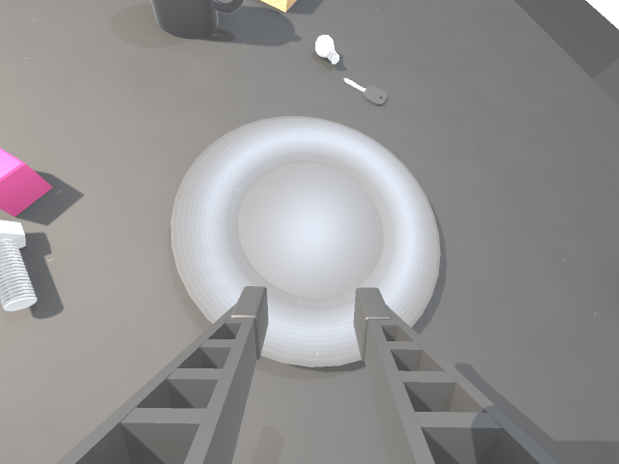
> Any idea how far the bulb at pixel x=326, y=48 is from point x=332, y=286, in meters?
Approx. 0.290 meters
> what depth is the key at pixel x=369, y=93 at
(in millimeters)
Approx. 343 millimeters
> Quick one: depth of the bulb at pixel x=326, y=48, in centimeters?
Approx. 33.9 centimeters
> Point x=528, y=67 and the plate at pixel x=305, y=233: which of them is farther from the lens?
Point x=528, y=67
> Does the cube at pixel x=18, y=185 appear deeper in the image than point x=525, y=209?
No
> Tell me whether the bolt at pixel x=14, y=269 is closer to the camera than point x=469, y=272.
Yes
